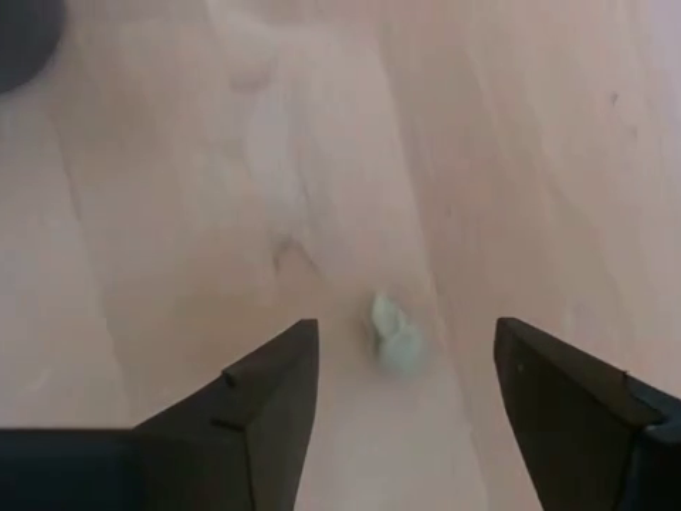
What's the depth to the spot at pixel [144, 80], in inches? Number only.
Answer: 5.2
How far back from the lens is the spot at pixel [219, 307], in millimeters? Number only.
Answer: 136
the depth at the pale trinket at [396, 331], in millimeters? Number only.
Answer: 145
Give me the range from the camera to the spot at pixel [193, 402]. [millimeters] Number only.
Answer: 67
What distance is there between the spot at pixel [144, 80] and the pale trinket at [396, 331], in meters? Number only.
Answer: 0.105
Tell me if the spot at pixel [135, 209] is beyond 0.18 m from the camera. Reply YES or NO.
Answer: NO
